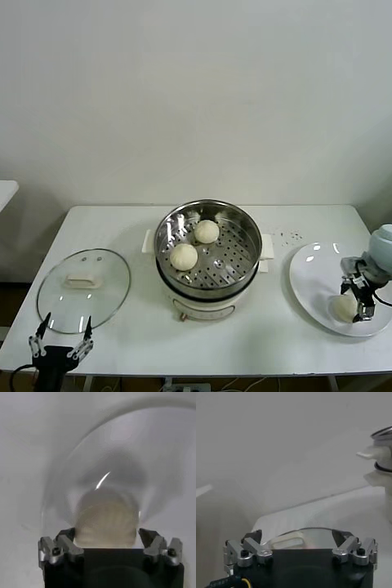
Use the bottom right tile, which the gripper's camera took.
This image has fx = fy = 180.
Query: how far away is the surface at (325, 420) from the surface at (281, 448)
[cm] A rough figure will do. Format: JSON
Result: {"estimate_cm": 20}
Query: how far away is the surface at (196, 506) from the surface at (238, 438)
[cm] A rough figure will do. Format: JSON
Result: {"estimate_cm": 38}
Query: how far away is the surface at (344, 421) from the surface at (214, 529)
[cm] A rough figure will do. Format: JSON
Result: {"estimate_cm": 74}
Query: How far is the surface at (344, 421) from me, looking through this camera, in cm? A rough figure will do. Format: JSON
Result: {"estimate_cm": 66}
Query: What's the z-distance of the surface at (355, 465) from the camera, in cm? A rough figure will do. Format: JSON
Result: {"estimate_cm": 71}
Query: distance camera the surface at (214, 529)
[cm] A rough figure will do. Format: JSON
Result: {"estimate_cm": 82}
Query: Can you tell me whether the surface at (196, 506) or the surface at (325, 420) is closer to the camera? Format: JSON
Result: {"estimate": "surface at (325, 420)"}
